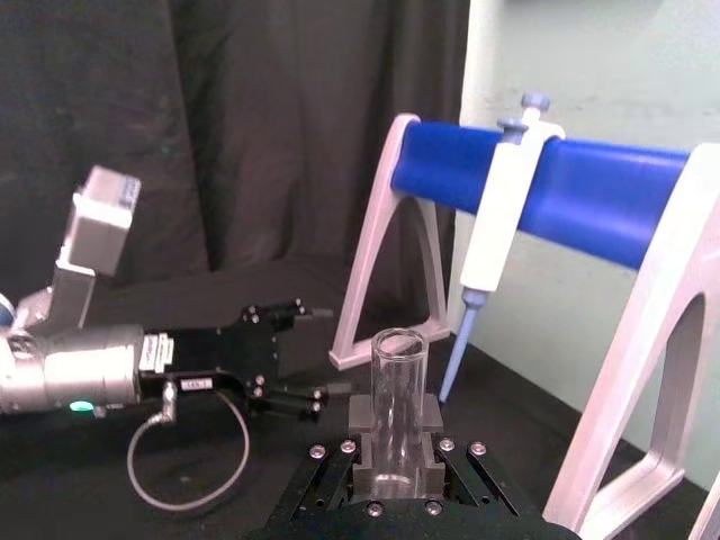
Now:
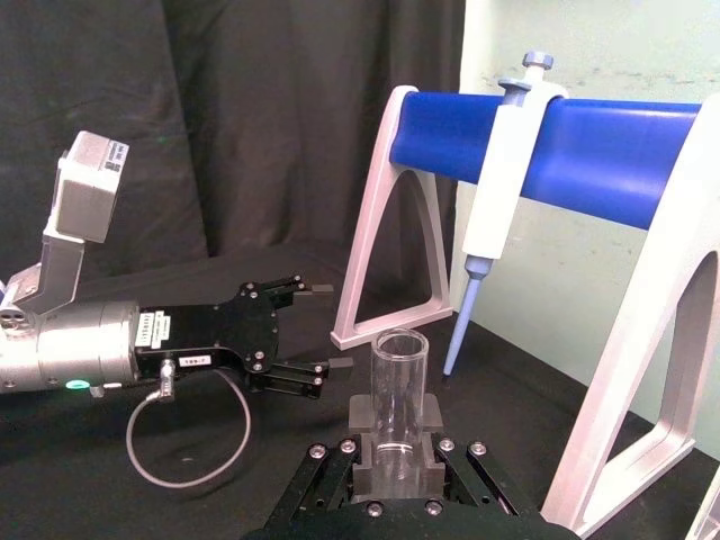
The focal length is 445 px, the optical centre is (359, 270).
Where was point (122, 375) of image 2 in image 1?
[124, 396]
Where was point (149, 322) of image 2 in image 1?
[152, 345]
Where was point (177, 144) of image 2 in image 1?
[182, 161]
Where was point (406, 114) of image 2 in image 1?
[407, 143]
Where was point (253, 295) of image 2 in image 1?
[255, 319]
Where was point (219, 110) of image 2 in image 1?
[225, 128]
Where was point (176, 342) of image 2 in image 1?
[178, 366]
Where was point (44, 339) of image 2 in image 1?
[50, 361]
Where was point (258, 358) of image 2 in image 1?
[258, 383]
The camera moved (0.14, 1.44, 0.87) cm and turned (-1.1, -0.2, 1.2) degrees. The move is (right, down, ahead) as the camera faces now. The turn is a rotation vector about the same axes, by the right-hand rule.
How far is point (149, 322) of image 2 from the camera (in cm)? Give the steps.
Match in image 1: (152, 345)
Lens distortion: small
Without the rotation = (152, 345) rotated by (1.1, 0.2, -1.2) degrees = (156, 340)
Shift in y = 340 - 322 = 18 px
Pixels from centre = 340 - 270 = 70 px
Depth = (focal length * move down - pixels from centre * move ahead) / shift = (445 * 1.44 - 70 * 0.87) / 18 = (640.8 - 60.9) / 18 = 579.9 / 18 = 32.2 cm
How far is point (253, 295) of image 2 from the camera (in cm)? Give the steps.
Match in image 1: (255, 319)
Lens distortion: small
Without the rotation = (255, 319) rotated by (1.1, 0.2, -1.2) degrees = (258, 312)
Shift in y = 312 - 295 = 17 px
Pixels from centre = 312 - 270 = 42 px
Depth = (focal length * move down - pixels from centre * move ahead) / shift = (445 * 1.44 - 42 * 0.87) / 17 = (640.8 - 36.54) / 17 = 604.26 / 17 = 35.5 cm
